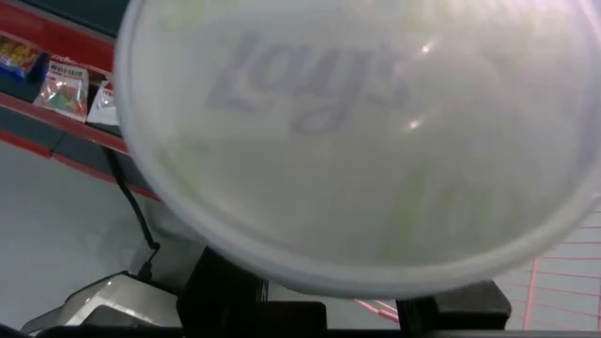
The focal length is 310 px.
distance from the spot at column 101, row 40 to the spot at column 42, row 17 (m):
0.065
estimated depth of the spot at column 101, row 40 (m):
0.305
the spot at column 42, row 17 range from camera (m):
0.307
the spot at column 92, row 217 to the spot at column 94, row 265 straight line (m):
0.170
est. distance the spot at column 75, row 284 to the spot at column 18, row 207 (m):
0.357
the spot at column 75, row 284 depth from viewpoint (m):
1.060
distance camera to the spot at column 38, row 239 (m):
1.083
